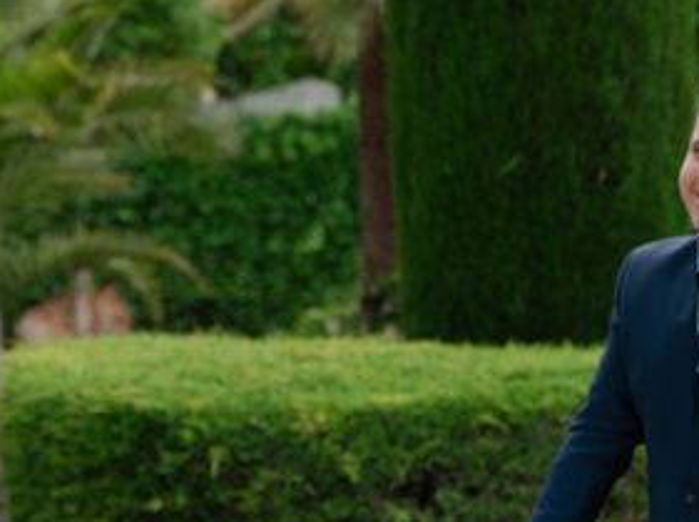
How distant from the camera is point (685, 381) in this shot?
4.79 m

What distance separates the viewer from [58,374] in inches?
323

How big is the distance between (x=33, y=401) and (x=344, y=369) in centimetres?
110

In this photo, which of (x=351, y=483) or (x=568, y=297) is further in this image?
(x=568, y=297)

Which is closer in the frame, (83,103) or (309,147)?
(83,103)

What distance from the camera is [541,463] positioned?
25.0ft

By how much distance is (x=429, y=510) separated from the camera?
7573mm

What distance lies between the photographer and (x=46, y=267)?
18068mm

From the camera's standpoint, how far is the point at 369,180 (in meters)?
20.9

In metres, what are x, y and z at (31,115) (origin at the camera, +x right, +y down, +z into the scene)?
(-2.20, -1.01, 15.97)

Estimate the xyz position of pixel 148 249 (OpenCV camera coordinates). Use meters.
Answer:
(-1.73, -0.10, 19.85)

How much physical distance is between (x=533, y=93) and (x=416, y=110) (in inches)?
20.9

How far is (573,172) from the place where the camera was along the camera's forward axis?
9.56 meters

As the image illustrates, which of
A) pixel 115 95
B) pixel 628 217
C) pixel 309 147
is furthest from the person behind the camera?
pixel 309 147

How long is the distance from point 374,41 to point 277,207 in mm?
4809

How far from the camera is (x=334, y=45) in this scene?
25.0 m

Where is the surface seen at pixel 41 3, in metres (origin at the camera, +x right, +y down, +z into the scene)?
(-2.53, -2.12, 18.97)

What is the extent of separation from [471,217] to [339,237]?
624 inches

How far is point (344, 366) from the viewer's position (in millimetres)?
8288

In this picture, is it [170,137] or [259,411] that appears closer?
[259,411]

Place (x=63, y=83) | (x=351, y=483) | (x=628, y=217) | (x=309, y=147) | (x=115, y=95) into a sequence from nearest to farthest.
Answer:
(x=351, y=483), (x=628, y=217), (x=63, y=83), (x=115, y=95), (x=309, y=147)

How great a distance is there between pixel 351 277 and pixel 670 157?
52.8 feet

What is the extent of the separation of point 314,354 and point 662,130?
6.08 feet
